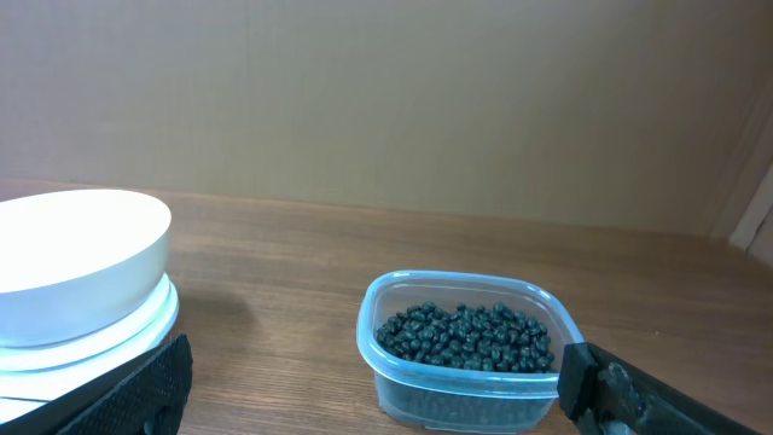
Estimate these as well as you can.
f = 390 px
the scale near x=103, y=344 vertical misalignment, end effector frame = 14cm down
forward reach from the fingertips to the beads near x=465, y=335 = 16cm
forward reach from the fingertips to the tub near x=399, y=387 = 11cm
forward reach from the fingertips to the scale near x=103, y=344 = 15cm
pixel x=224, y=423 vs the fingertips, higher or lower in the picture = lower
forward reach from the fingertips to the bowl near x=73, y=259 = 24cm
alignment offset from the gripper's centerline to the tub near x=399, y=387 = 1cm right; 14cm down
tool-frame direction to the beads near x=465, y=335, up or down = down
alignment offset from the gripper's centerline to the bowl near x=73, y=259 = 29cm left; 12cm down
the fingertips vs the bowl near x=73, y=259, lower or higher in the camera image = lower
